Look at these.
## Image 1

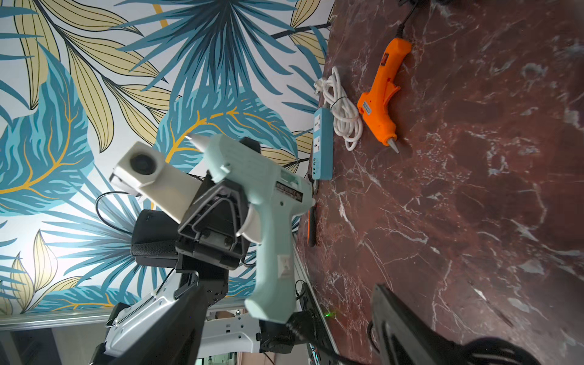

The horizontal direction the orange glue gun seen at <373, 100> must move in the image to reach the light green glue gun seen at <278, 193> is left.
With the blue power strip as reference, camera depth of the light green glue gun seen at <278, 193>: closer.
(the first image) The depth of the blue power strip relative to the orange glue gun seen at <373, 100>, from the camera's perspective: farther.
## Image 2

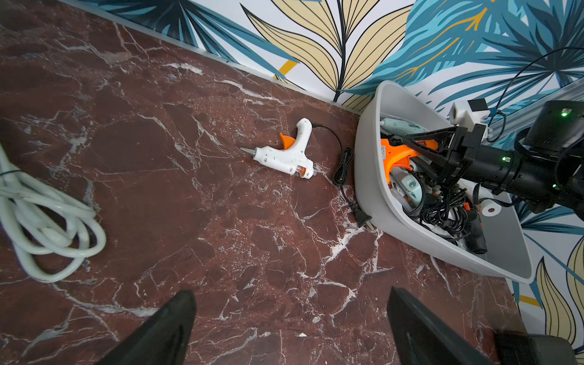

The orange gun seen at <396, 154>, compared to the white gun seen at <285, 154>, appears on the right side in the image.
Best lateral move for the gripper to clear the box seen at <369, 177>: left.
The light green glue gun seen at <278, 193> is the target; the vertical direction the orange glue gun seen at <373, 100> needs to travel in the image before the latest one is down.
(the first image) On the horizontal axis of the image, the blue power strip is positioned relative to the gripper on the right.
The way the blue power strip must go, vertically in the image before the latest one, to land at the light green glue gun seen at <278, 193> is down.
